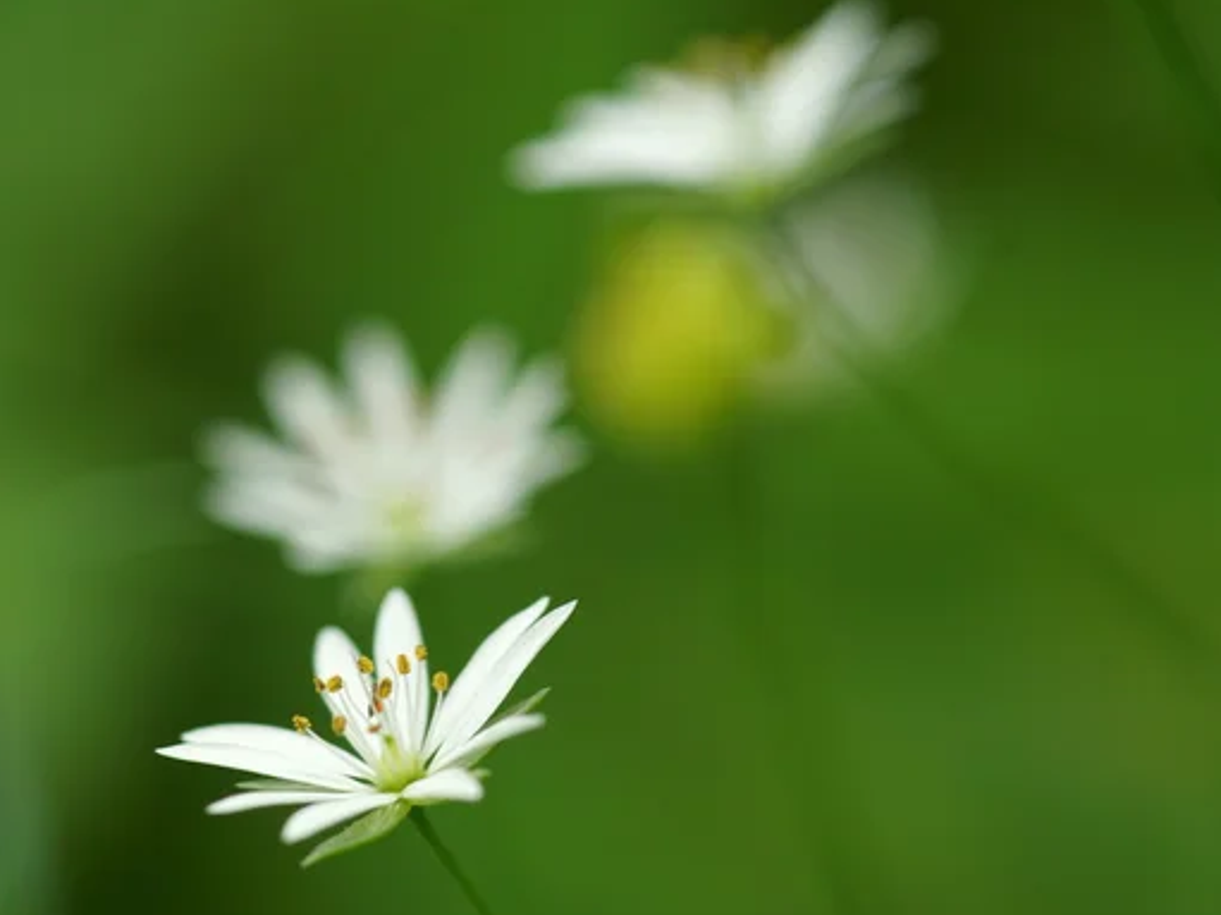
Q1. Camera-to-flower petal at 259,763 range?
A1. 9.2 centimetres.

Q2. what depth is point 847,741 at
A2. 15.1 centimetres.

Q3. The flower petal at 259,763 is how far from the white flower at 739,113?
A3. 3.5 centimetres.

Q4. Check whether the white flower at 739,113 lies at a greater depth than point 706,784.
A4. No.

